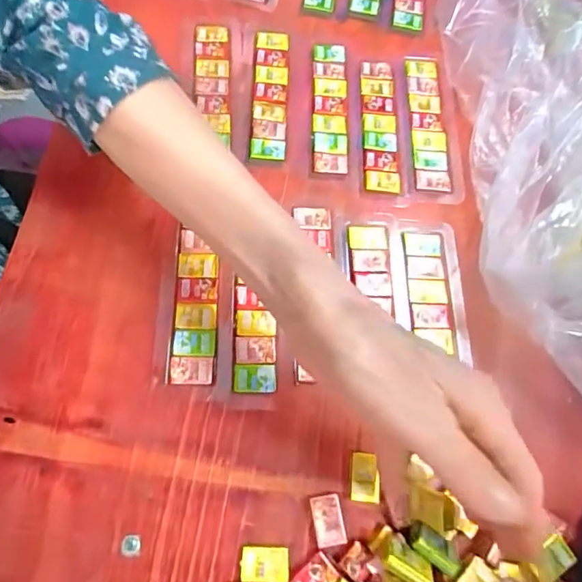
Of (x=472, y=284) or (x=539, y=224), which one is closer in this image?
(x=539, y=224)

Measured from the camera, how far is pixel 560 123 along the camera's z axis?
344 mm

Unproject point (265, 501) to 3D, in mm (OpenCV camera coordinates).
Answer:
(-16, 122, 287)

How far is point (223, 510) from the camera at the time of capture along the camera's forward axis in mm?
282

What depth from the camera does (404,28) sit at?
401 millimetres

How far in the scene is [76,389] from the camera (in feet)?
0.94

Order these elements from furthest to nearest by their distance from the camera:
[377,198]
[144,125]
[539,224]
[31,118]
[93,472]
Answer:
1. [31,118]
2. [377,198]
3. [539,224]
4. [93,472]
5. [144,125]

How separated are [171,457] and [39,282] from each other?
13.8cm

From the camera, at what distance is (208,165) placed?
8.42 inches

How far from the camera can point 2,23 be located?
211mm

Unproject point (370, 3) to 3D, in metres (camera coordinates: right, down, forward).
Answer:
(0.069, -0.249, 0.400)

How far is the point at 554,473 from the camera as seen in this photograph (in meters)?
0.32

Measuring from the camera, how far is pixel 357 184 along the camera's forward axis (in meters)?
0.35

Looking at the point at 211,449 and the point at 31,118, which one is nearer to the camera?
the point at 211,449

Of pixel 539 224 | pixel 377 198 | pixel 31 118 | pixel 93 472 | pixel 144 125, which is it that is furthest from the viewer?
pixel 31 118

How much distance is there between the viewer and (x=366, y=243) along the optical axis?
1.095ft

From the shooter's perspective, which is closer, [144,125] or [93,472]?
[144,125]

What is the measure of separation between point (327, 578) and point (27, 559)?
0.530ft

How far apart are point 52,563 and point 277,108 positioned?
324mm

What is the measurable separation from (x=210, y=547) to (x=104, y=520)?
0.06m

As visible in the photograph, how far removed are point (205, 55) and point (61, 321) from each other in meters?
0.23

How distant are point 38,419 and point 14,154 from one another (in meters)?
0.34

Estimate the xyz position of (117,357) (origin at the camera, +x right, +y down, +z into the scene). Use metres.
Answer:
(-0.109, 0.041, 0.295)
